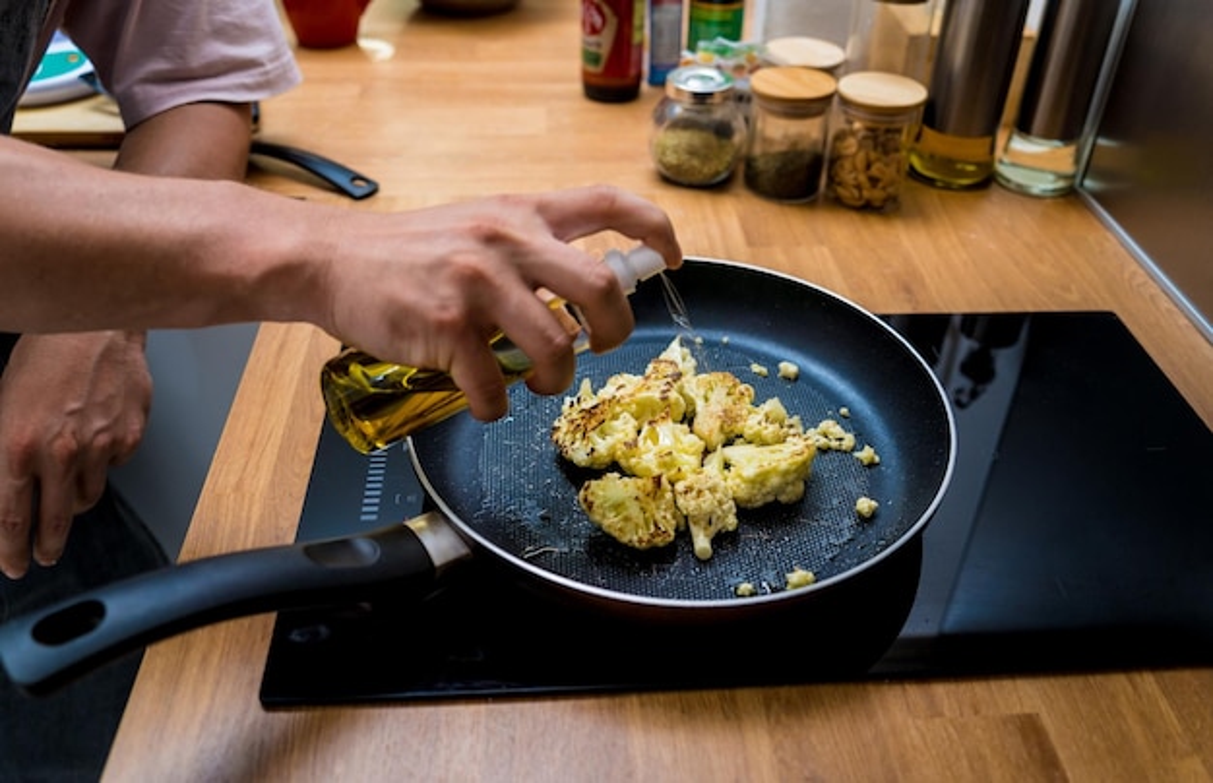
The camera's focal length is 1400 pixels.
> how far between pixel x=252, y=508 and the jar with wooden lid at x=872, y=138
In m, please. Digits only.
0.472
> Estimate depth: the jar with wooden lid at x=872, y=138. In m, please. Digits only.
0.916
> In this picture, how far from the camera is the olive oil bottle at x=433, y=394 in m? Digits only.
0.653
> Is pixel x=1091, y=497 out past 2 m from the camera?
No
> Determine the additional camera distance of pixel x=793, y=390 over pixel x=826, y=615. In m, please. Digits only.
0.134
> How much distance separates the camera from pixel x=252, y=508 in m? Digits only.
0.688
